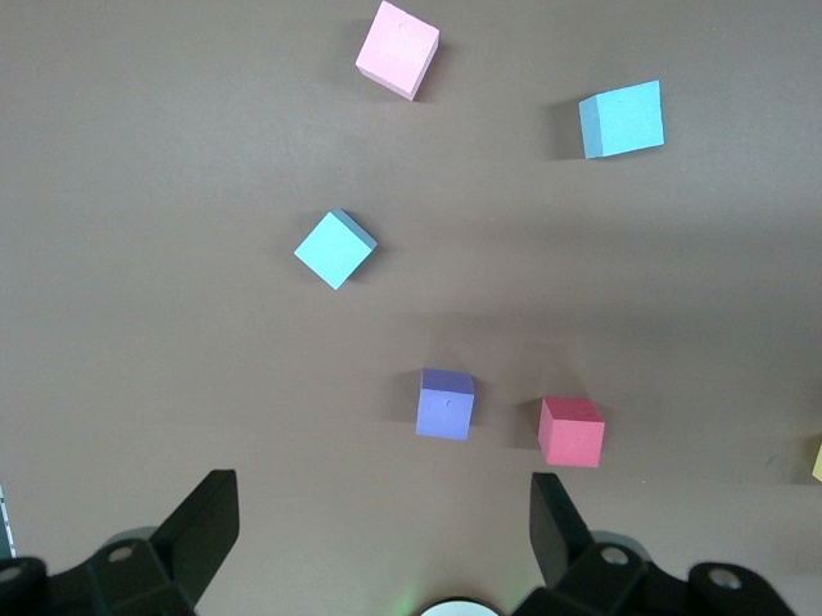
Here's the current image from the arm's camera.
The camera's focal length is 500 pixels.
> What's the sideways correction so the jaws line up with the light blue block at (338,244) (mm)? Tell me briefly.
71 millimeters left.
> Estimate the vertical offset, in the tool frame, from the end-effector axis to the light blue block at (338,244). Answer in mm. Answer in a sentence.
Move the gripper 103 millimeters up.
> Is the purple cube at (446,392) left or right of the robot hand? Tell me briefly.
Easy: right.
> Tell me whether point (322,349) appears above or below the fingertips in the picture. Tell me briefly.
Point (322,349) appears above the fingertips in the picture.
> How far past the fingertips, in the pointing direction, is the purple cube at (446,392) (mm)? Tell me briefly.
Approx. 401 millimeters.
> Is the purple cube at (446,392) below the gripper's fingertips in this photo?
No.
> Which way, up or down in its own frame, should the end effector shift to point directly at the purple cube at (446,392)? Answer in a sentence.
Move down.
